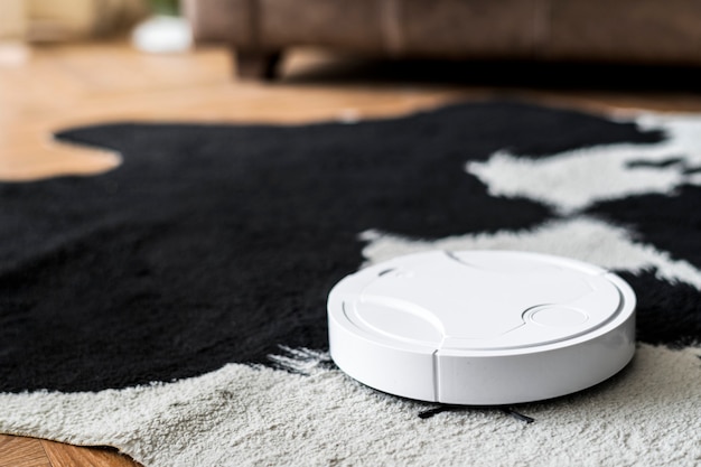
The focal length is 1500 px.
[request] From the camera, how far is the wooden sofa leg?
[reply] 8.6ft
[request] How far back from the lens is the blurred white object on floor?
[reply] 10.3ft
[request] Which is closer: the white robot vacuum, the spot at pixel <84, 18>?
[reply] The white robot vacuum
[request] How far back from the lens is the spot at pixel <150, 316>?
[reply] 5.2ft
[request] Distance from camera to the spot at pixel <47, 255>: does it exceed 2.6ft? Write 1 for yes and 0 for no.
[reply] 1
